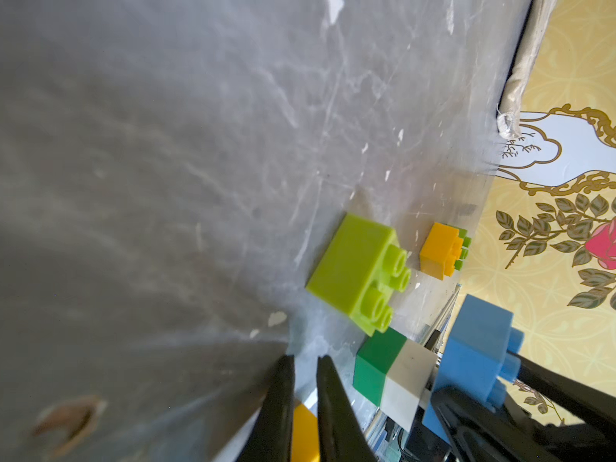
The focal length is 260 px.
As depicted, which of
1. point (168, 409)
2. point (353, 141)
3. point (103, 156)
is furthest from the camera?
point (353, 141)

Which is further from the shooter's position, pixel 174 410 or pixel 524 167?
pixel 524 167

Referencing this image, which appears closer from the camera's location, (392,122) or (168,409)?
(168,409)

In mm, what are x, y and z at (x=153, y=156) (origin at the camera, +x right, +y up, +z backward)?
(-26, 12, -42)

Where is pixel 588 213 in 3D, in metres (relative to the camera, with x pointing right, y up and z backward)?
(0.530, 0.032, -0.501)

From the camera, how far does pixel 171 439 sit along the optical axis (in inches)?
2.50

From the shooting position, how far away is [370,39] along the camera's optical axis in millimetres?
78

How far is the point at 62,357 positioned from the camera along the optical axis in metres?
0.040

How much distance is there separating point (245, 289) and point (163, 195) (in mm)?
32

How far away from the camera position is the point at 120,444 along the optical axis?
0.174ft

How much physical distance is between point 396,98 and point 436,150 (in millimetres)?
77

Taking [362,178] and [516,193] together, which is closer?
[362,178]

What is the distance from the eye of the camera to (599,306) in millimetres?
511

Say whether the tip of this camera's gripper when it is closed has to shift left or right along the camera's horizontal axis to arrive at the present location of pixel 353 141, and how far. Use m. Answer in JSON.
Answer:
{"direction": "right", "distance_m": 0.018}

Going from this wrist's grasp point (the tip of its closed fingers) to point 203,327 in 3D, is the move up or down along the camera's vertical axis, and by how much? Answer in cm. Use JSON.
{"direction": "up", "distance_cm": 2.7}

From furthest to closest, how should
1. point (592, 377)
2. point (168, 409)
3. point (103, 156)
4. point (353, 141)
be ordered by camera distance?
1. point (592, 377)
2. point (353, 141)
3. point (168, 409)
4. point (103, 156)

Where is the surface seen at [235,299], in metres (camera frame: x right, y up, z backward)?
(-0.019, -0.017, -0.066)

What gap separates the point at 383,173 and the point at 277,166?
64 mm

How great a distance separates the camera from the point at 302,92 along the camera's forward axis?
63 millimetres

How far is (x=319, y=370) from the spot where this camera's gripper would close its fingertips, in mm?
13

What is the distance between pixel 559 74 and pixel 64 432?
0.755 m

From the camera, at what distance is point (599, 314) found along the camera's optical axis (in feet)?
1.678

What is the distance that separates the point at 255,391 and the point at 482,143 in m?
0.328

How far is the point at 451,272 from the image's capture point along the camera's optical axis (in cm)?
21.7

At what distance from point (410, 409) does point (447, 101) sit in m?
0.165

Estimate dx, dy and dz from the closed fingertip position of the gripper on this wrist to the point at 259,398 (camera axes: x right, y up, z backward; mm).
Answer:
(-14, -6, 6)

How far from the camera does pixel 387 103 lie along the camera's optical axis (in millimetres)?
97
